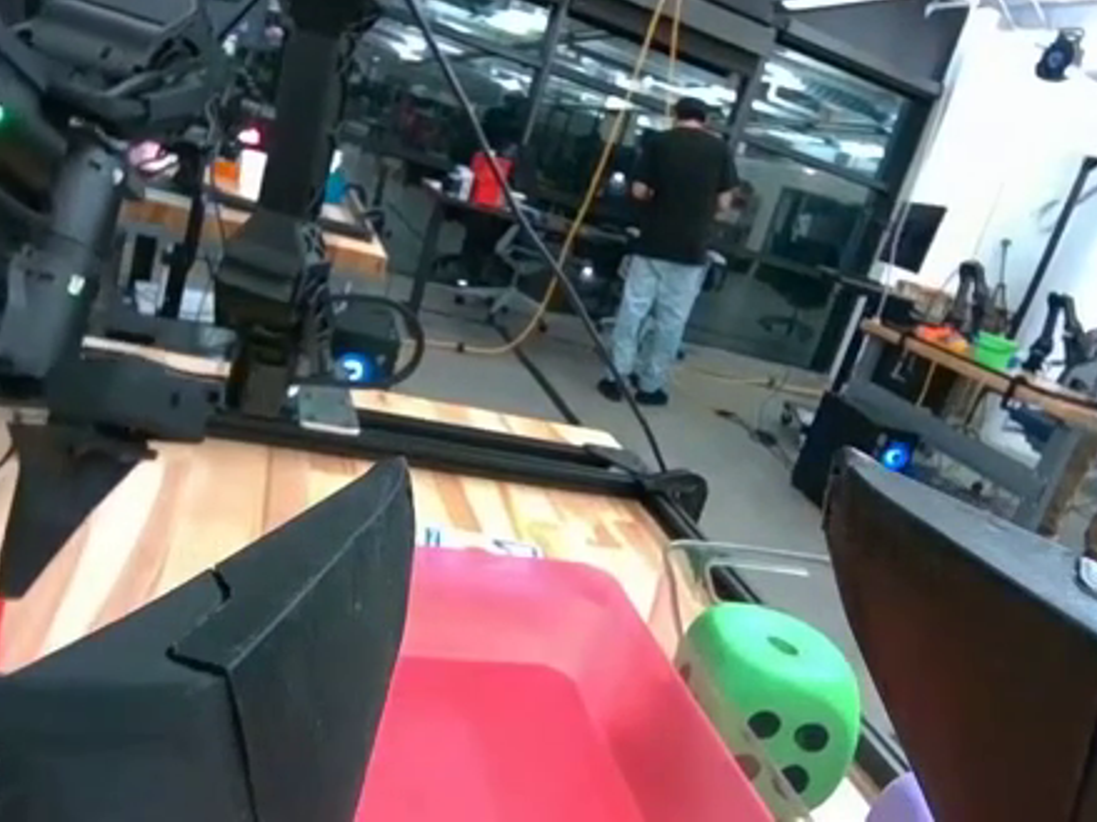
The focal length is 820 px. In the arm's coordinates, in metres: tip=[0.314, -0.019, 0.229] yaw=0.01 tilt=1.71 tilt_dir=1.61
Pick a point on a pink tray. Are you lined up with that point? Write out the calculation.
Pink tray: at (546, 725)
Going straight down, the gripper lands: below the image
Gap right in the image ~ 0.045 m
Gap up in the image ~ 0.282 m
Image right, in the arm's axes = (cos(yaw), sin(yaw)) = (cos(0.01), sin(0.01)) = (1.000, 0.010)
Image up, in the arm's axes = (-sin(yaw), cos(yaw)) = (-0.010, 1.000)
Move = gap right * image right + gap up * image up = 0.045 * (1.000, 0.010) + 0.282 * (-0.010, 1.000) = (0.042, 0.282) m
Goal = tip + move = (0.314, -0.019) + (0.042, 0.282) = (0.356, 0.263) m
Distance to move = sqrt(0.042**2 + 0.282**2) = 0.285 m
Lined up (within 0.02 m)? 0.285 >= 0.02, so no
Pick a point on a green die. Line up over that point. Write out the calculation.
Green die: at (768, 673)
Going straight down, the gripper lands: below the image
Gap right in the image ~ 0.139 m
Gap up in the image ~ 0.253 m
Image right, in the arm's axes = (cos(yaw), sin(yaw)) = (cos(0.01), sin(0.01)) = (1.000, 0.010)
Image up, in the arm's axes = (-sin(yaw), cos(yaw)) = (-0.010, 1.000)
Move = gap right * image right + gap up * image up = 0.139 * (1.000, 0.010) + 0.253 * (-0.010, 1.000) = (0.136, 0.254) m
Goal = tip + move = (0.314, -0.019) + (0.136, 0.254) = (0.450, 0.235) m
Distance to move = sqrt(0.136**2 + 0.254**2) = 0.288 m
Lined up before the move (within 0.02 m)? 0.288 >= 0.02, so no
